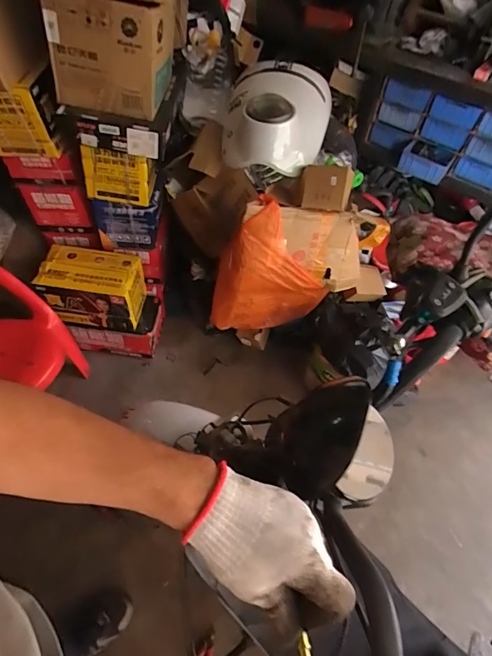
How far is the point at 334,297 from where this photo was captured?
1684 mm

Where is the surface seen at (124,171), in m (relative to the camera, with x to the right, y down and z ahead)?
(-0.373, -0.480, 1.219)

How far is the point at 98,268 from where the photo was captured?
139.6cm

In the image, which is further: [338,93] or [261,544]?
[338,93]

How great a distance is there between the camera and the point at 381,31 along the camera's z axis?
1.739 metres

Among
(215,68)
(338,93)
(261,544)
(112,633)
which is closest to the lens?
(261,544)

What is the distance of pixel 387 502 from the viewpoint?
1313mm

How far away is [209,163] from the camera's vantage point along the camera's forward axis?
4.309 ft

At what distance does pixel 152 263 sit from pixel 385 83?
1.342m

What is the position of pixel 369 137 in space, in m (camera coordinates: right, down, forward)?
(0.645, -0.999, 2.076)

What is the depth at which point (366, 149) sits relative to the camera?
2150mm

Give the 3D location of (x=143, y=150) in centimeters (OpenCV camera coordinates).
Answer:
(-28.6, -49.6, 110.7)

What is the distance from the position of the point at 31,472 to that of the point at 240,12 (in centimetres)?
213.6

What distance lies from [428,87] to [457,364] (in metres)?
1.228

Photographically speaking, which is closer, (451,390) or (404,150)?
(451,390)

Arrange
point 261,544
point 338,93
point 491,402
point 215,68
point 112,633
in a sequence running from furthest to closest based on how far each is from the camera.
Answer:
point 338,93, point 491,402, point 215,68, point 112,633, point 261,544

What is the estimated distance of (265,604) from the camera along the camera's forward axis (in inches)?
11.93

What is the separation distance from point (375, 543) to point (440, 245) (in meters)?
1.147

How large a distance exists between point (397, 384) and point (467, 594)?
1286 millimetres

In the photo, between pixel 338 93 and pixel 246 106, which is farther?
pixel 338 93

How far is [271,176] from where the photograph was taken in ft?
5.421

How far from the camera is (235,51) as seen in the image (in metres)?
1.834

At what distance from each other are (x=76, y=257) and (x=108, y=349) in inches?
16.06
